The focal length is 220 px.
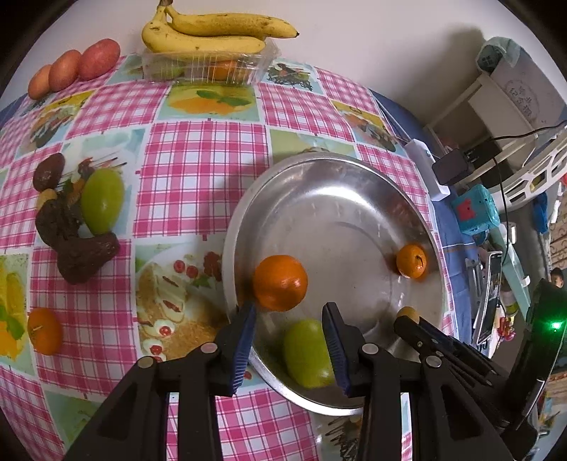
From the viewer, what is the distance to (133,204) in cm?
14.7

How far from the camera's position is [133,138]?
15.5 centimetres

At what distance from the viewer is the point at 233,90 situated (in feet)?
0.727

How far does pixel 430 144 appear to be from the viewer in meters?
0.417

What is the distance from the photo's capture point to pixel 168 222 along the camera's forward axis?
15.4cm

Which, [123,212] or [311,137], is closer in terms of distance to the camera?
[123,212]

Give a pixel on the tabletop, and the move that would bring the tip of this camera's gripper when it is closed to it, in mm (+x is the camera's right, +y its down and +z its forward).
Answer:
(198, 148), offset (-83, -129, 46)

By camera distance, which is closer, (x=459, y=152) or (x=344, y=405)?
(x=344, y=405)

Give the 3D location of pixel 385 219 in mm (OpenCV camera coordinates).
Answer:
(114, -35, 232)

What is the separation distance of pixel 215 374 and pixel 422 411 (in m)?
0.073

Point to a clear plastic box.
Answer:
(209, 65)

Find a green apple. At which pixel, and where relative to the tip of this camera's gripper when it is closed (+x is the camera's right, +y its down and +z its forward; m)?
(307,353), offset (0.014, 0.033, 0.000)

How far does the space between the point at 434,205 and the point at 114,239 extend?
42.1 centimetres

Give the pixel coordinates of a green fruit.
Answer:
(101, 202)

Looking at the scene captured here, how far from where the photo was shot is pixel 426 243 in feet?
0.717

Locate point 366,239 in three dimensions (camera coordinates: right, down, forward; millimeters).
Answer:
(84, -10, 219)

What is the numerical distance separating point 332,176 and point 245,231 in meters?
0.111

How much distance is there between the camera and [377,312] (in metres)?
0.198

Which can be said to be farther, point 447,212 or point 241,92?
point 447,212

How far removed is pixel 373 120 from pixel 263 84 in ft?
0.667

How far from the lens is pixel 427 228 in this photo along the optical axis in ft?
0.716
